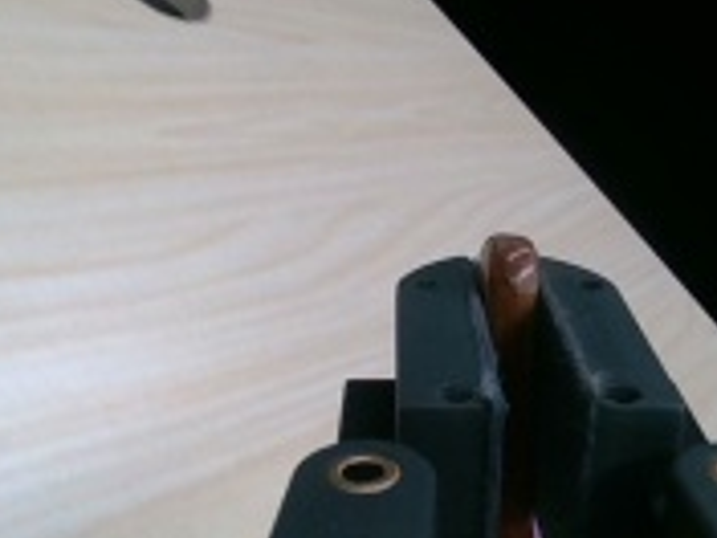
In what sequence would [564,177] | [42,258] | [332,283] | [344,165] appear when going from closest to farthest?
1. [42,258]
2. [332,283]
3. [344,165]
4. [564,177]

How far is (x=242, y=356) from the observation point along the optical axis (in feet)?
0.968

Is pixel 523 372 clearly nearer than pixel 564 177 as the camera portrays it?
Yes

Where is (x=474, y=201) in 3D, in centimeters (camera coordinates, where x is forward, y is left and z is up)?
(45.9, -6.1, 3.5)

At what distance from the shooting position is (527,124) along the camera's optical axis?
0.569m

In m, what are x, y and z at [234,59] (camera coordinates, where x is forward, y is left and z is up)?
(0.419, 0.057, 0.098)

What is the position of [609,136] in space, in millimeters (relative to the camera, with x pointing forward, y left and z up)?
(1380, -399, 210)

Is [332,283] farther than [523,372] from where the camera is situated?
Yes

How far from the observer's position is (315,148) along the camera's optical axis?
0.406 m

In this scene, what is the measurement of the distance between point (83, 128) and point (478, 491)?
0.281 metres

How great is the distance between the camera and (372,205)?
40.0cm

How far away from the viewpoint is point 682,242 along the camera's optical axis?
131.9 centimetres

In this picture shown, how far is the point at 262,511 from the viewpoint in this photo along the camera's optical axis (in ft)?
0.849

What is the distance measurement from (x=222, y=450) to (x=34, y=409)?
0.179ft

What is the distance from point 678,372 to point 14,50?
0.350m

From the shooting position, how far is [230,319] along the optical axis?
0.996 feet

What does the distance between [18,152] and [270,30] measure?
189mm

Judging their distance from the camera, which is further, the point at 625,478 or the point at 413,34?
the point at 413,34

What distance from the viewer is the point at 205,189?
1.123 ft

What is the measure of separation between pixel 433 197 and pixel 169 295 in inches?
7.01

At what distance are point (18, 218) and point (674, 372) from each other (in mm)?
332

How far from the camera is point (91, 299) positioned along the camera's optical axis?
27.6 cm

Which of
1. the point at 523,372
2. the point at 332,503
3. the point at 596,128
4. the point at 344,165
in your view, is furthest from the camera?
the point at 596,128
